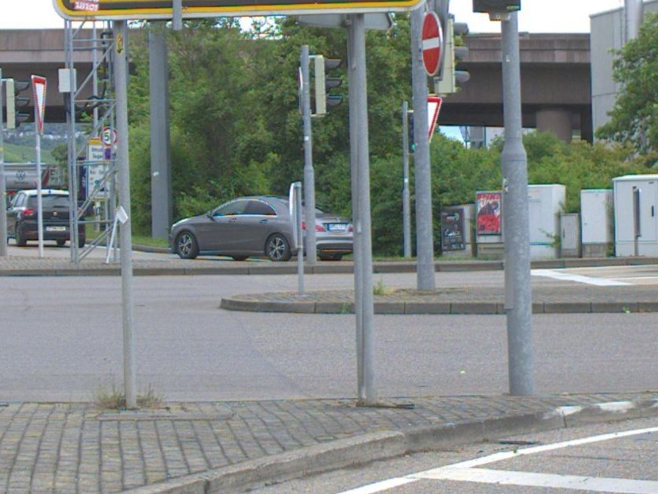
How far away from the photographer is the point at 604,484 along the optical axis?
1317cm

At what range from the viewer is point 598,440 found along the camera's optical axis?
15405 mm

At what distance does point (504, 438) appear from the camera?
14.9 meters

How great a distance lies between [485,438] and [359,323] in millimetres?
12857

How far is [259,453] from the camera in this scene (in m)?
13.5

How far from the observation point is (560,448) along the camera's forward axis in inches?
583

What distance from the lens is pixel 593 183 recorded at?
191 ft

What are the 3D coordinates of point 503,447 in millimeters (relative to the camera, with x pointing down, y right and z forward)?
(1079, 943, 14781)

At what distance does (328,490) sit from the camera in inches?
506

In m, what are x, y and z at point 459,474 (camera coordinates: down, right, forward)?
(1.12, 0.65, 13.57)

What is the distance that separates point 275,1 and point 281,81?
50007 millimetres

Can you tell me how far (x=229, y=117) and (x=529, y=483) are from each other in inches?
2304

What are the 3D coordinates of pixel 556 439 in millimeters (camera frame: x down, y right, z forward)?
(1078, 1284, 15416)

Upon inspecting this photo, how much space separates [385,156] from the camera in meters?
63.3

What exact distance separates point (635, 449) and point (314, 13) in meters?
3.40

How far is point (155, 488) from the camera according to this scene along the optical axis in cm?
1203

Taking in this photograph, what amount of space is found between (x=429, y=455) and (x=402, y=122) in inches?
1953
